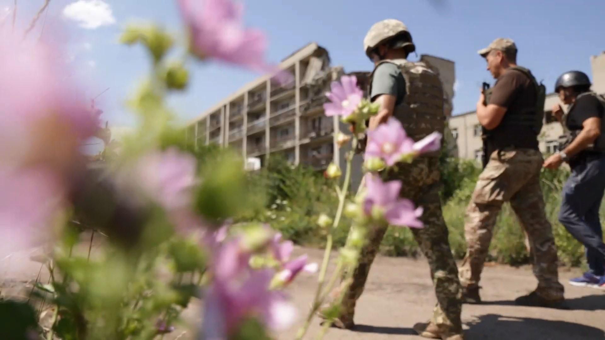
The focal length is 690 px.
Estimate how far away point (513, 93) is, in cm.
438.6
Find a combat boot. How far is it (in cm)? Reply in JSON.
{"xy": [541, 301], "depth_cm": 458.5}
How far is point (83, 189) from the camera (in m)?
1.612
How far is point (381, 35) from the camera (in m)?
3.872
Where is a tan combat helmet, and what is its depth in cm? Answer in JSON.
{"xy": [386, 34], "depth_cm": 385.0}
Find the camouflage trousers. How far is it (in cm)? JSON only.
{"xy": [426, 239], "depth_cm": 375.6}
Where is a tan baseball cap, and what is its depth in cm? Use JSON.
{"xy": [498, 46], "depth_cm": 464.7}
